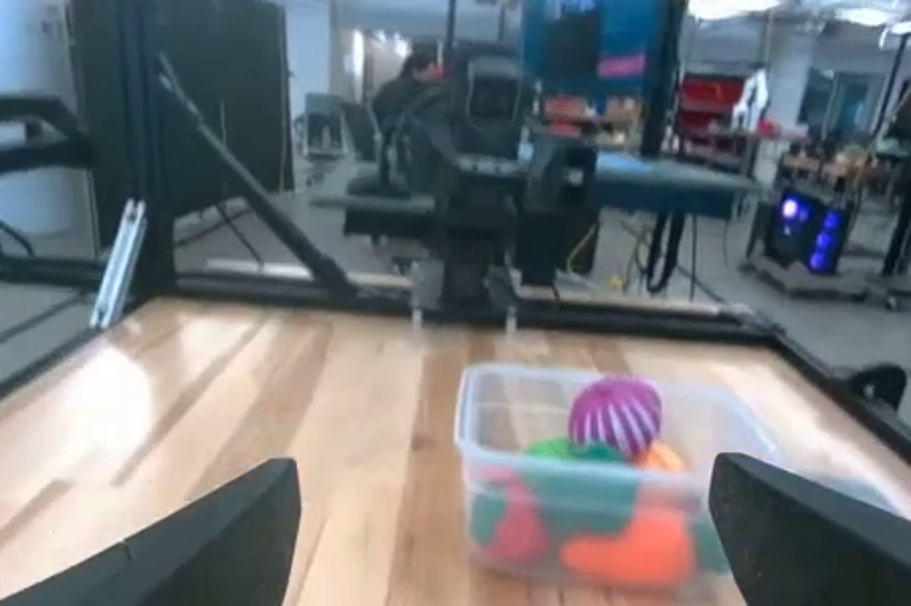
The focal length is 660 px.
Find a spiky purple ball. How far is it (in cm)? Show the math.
Position in the image: (617, 413)
Edges: (572, 400), (659, 426)
Size in the image = √((659 - 572)² + (426 - 400)²) = 91 px
Real size ≈ 5.2 cm
Depth = focal length × real size / size in the image = 660 × 5.2 / 91 = 37.7 cm
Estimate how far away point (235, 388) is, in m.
0.558
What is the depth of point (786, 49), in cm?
435.4
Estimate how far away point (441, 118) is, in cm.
55.5
